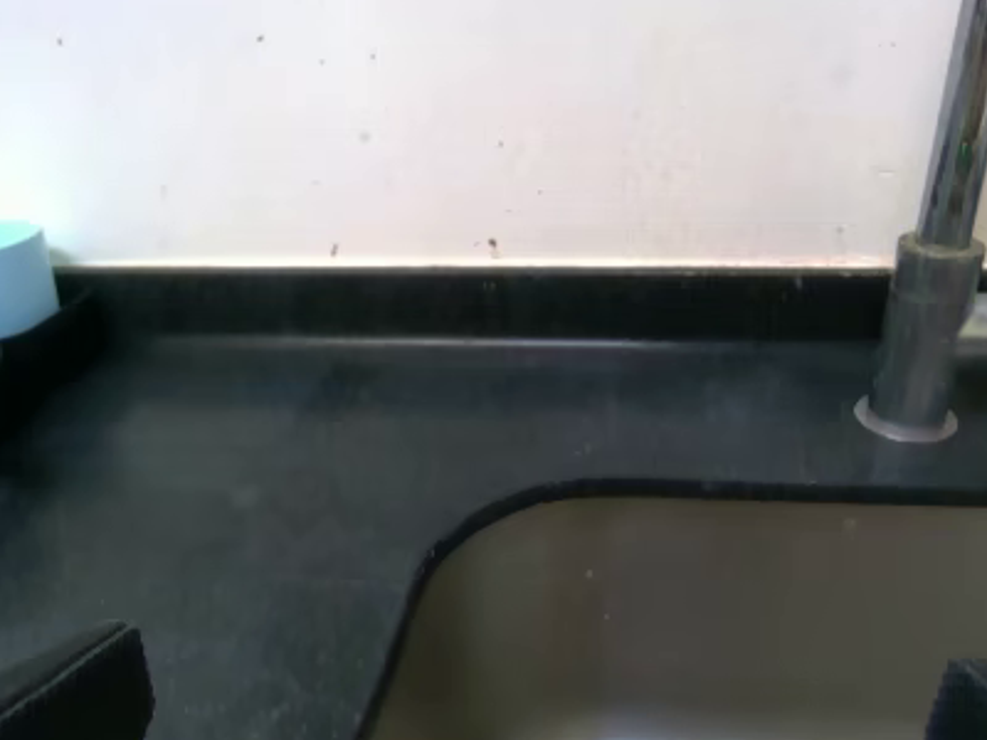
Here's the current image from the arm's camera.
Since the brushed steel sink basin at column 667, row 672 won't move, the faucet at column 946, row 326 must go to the left in the image to meet it.
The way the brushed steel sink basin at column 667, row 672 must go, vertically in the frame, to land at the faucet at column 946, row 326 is up.
